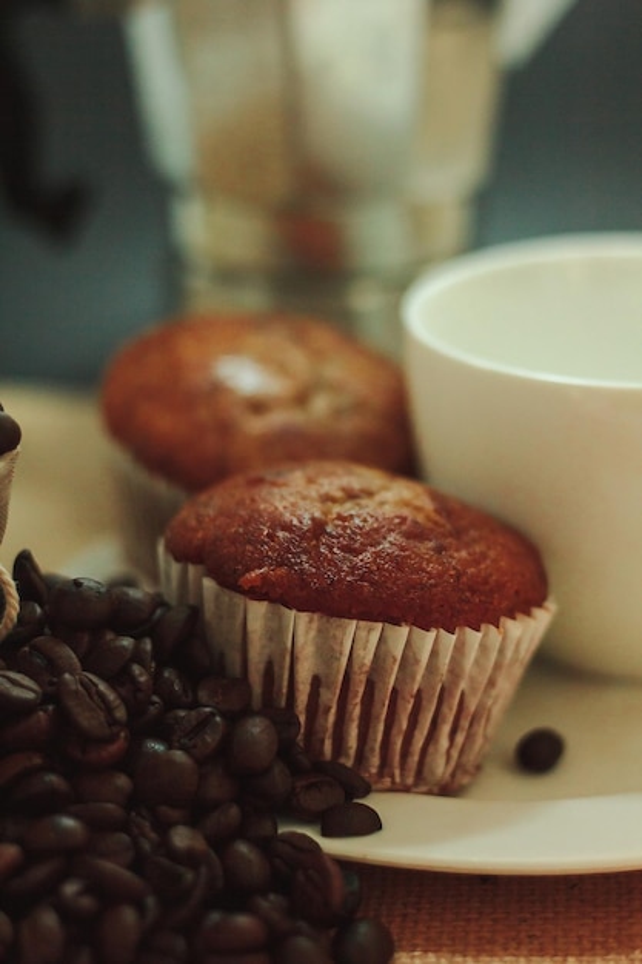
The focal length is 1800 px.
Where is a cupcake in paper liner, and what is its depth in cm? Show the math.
Pixel: (365, 612)
Endpoints: (180, 510), (510, 695)
Size in the image = √((510 - 180)² + (695 - 510)²) = 378 px
Physical size ≈ 6.5 cm
Distance from the camera = focal length × physical size / size in the image = 1800 × 6.5 / 378 = 31.0 cm
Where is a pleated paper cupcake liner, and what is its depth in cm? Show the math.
Pixel: (371, 681)
Endpoints: (162, 589), (501, 718)
Size in the image = √((501 - 162)² + (718 - 589)²) = 363 px
Physical size ≈ 6.2 cm
Distance from the camera = focal length × physical size / size in the image = 1800 × 6.2 / 363 = 30.7 cm
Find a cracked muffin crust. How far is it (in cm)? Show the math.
Pixel: (359, 547)
Endpoints: (174, 516), (544, 578)
Size in the image = √((544 - 174)² + (578 - 516)²) = 375 px
Physical size ≈ 6.4 cm
Distance from the camera = focal length × physical size / size in the image = 1800 × 6.4 / 375 = 30.7 cm
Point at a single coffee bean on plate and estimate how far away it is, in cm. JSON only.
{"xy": [350, 820], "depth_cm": 29.0}
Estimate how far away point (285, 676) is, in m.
0.304
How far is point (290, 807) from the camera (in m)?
0.294
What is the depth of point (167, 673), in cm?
29.6
